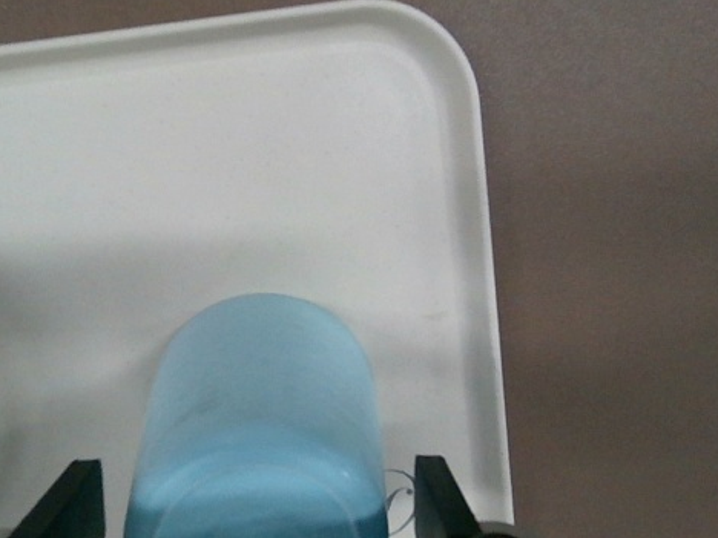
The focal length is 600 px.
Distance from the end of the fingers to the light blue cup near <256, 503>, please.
49mm away.
